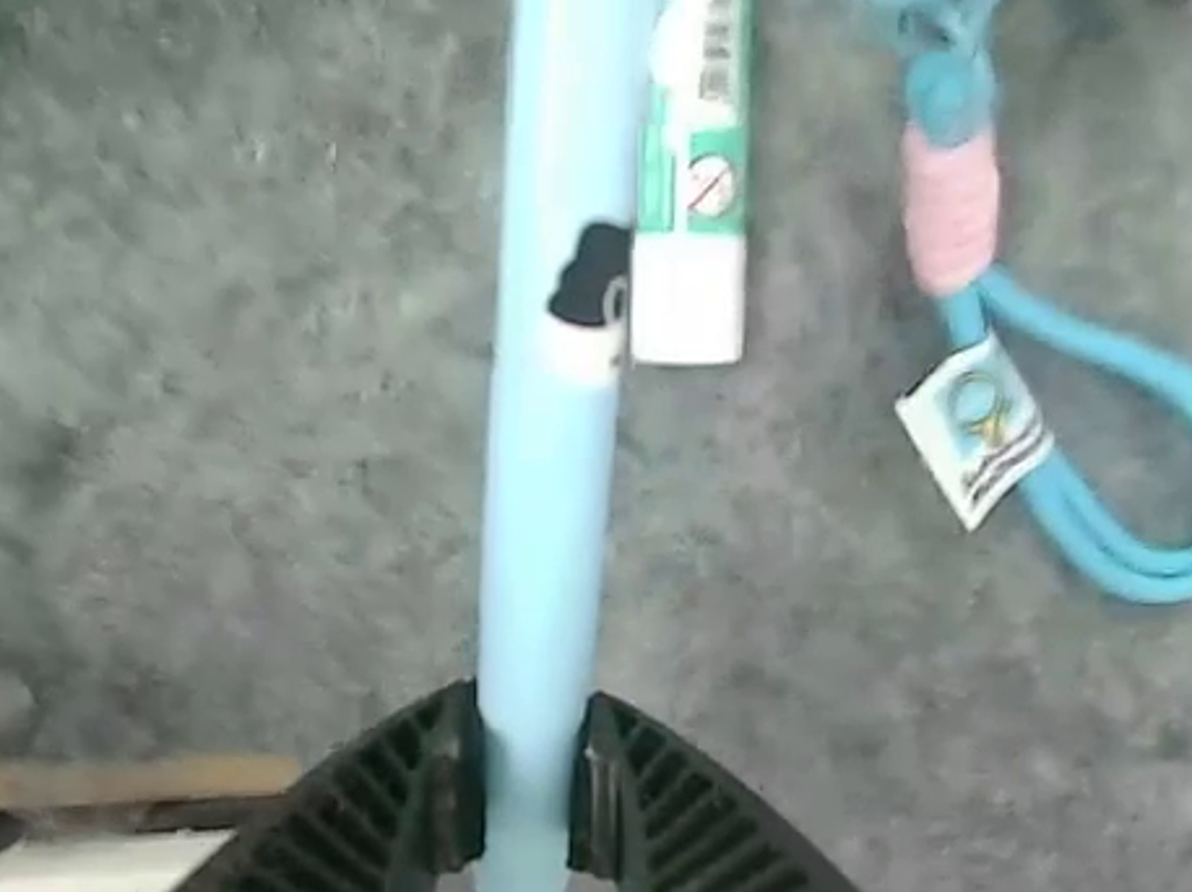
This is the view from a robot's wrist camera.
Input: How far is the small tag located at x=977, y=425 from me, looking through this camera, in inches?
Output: 8.9 in.
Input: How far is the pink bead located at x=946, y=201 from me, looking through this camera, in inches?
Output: 8.1 in.
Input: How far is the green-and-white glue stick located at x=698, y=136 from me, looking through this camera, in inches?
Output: 7.9 in.
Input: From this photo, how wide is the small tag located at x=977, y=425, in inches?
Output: Best guess: 0.9 in.
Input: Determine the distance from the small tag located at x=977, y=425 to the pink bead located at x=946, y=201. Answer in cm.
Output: That's roughly 4.5 cm.
